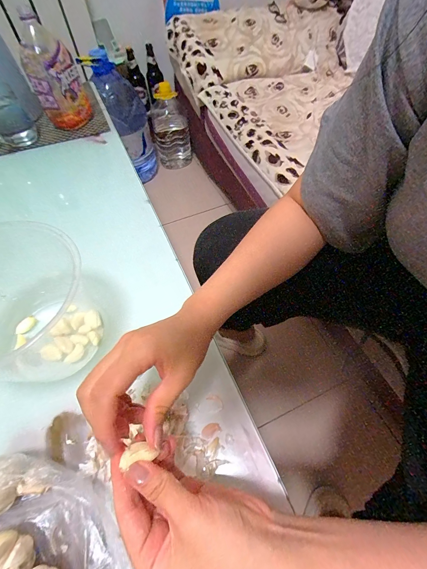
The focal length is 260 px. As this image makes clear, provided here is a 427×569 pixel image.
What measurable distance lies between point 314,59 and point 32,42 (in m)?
0.946

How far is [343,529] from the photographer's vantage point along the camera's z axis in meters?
0.186

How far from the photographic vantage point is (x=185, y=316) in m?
0.245

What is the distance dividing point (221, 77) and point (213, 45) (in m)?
0.113

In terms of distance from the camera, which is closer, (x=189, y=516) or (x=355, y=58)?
(x=189, y=516)

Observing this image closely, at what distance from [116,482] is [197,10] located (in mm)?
1457

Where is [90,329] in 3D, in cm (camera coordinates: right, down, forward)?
(-16.2, 6.0, 34.5)

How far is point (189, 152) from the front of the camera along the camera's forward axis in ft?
4.355

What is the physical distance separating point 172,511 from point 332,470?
0.643m

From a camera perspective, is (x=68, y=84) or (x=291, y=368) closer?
(x=68, y=84)

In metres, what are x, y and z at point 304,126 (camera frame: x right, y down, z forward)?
(0.276, -0.479, 0.793)

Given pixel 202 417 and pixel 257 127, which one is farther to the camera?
pixel 257 127

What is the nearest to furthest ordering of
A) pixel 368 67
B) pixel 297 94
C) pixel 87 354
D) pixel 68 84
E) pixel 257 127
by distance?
pixel 368 67 → pixel 87 354 → pixel 68 84 → pixel 257 127 → pixel 297 94

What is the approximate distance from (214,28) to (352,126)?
104.9 centimetres

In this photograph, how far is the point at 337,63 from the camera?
38.67 inches

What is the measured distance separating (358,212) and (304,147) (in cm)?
51.6

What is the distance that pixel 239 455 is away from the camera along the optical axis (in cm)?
27.5

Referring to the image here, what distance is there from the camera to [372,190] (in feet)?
0.870

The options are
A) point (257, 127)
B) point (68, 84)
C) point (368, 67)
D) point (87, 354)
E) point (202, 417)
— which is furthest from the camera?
point (257, 127)

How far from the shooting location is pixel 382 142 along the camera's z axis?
0.726 feet

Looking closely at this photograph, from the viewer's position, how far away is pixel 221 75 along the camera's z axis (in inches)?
35.25

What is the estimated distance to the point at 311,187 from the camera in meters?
0.301

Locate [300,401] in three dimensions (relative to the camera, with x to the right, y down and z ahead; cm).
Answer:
(24.1, 32.5, 72.9)
